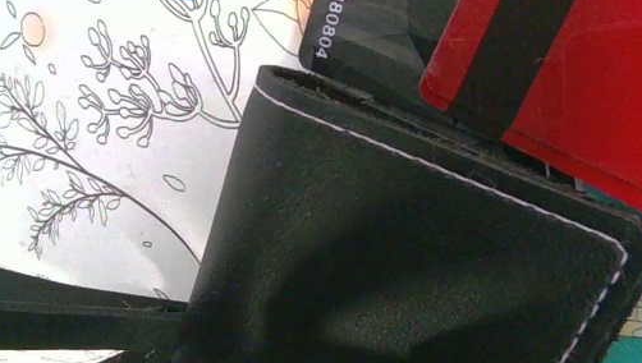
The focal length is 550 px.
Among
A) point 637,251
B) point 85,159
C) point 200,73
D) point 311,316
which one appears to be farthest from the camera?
point 85,159

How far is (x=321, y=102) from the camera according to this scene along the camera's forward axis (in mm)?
91

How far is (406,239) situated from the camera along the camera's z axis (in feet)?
0.289

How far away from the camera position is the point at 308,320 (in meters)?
0.099

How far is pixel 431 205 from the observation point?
3.36 inches

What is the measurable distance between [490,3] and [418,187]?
1.36 inches

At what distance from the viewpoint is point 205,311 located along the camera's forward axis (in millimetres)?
112

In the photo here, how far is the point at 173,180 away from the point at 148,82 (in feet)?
0.079

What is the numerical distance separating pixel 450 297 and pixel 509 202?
0.018 meters

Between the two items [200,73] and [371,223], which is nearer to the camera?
[371,223]

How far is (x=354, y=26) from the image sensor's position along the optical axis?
10.7 centimetres

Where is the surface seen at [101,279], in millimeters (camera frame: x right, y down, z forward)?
(-61, 27, 151)

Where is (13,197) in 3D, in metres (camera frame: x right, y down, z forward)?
(-0.091, 0.005, 0.161)

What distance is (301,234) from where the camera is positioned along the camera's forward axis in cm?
9.6

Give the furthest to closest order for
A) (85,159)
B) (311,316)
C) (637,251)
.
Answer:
(85,159), (311,316), (637,251)

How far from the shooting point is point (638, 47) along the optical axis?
0.085 meters

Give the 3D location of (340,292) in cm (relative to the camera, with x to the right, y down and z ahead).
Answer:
(0.3, 1.9, 9.5)

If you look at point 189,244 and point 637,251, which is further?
point 189,244

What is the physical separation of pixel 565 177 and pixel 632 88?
0.017 m

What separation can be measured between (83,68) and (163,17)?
0.029 meters

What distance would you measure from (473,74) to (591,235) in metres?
0.035

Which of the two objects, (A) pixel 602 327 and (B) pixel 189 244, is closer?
(A) pixel 602 327

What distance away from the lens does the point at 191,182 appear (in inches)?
5.19
